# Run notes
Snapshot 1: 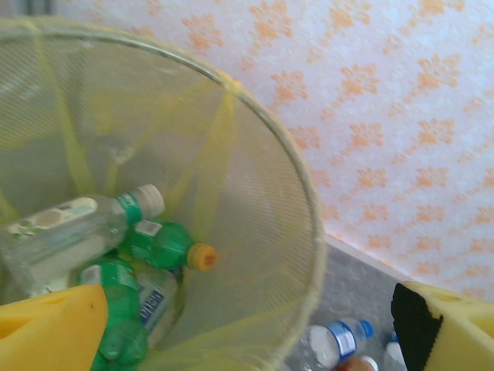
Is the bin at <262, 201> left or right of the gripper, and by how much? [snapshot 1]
right by 1.4 cm
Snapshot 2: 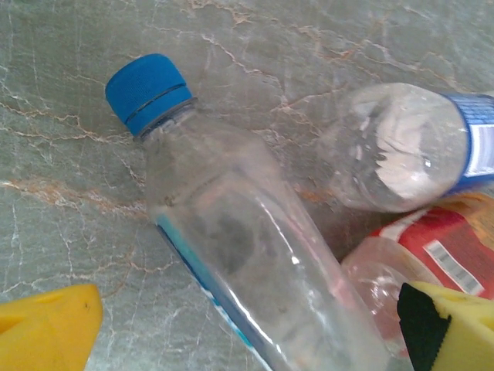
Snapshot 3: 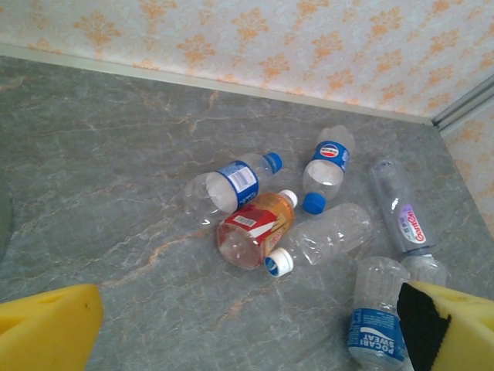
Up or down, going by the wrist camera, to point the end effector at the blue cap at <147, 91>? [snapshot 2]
up
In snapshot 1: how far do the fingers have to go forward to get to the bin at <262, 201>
about 17.6 cm
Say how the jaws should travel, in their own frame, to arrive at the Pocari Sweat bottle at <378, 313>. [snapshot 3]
right by 15.9 cm, then down by 22.5 cm, then forward by 19.4 cm
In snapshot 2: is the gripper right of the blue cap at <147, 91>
yep
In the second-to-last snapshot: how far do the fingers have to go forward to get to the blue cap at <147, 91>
about 4.4 cm
